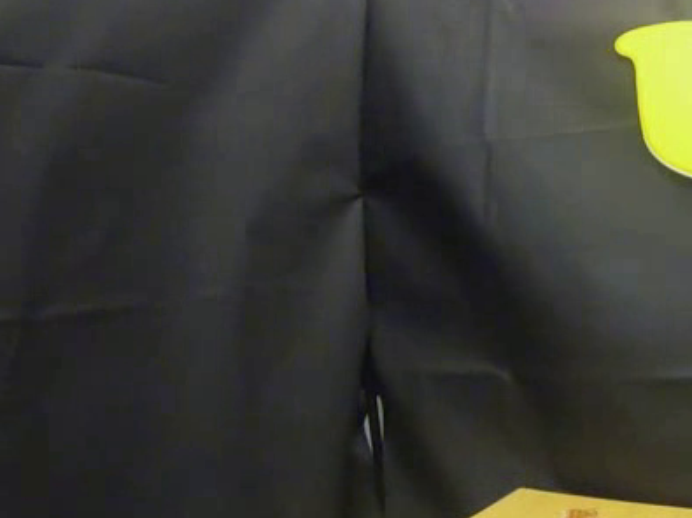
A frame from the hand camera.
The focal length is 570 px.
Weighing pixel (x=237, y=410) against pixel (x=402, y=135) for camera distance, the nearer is pixel (x=237, y=410).
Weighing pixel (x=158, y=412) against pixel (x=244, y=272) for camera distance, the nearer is pixel (x=158, y=412).
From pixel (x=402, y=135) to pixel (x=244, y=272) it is thirty-eight centimetres.
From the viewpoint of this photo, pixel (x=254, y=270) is eighty-three centimetres away.
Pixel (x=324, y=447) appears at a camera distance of eighty-five centimetres.
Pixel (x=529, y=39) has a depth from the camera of eighty-three centimetres.
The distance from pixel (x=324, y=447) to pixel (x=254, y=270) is thirty-three centimetres.
